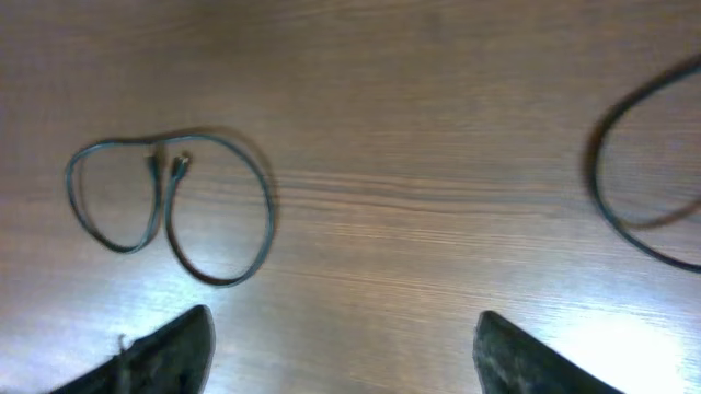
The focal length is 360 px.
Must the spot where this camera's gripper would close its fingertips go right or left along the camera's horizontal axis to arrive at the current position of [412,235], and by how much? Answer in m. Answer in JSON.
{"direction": "right", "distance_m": 0.059}

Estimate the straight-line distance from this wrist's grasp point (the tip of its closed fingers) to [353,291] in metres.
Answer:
0.260

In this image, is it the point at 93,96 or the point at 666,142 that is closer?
the point at 666,142

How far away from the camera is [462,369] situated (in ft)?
1.065

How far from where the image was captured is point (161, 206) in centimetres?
40.5

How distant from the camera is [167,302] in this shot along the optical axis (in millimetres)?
422

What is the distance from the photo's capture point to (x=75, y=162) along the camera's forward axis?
437 mm

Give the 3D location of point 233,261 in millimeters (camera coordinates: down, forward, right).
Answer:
(71, 385, -123)

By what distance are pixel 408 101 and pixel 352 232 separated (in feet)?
0.429

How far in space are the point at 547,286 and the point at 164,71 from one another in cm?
42.9

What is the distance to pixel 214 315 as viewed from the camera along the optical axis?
403 mm

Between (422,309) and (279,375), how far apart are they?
0.180 meters

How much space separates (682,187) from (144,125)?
0.502 m

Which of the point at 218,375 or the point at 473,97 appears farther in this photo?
the point at 218,375

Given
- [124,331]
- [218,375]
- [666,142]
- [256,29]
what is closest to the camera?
[666,142]

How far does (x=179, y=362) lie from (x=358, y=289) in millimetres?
279

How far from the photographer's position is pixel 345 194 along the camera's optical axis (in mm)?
337

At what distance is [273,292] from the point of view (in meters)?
0.376

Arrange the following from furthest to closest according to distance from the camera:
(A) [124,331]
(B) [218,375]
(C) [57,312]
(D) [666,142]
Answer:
(C) [57,312], (A) [124,331], (B) [218,375], (D) [666,142]

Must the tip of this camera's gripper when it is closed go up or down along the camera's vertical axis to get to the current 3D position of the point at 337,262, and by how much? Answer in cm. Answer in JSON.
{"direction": "down", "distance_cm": 3.0}

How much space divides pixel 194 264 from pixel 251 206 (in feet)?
0.343

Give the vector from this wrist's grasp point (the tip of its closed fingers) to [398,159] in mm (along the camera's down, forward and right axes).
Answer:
(-68, 224, 45)

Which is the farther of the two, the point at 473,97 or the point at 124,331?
the point at 124,331

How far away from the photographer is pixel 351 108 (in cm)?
32.6

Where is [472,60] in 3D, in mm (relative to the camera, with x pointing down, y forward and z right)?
(-111, 290, 103)

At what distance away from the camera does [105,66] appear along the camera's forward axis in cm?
40.6

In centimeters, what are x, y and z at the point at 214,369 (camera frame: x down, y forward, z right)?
(20.3, 41.4, -15.6)
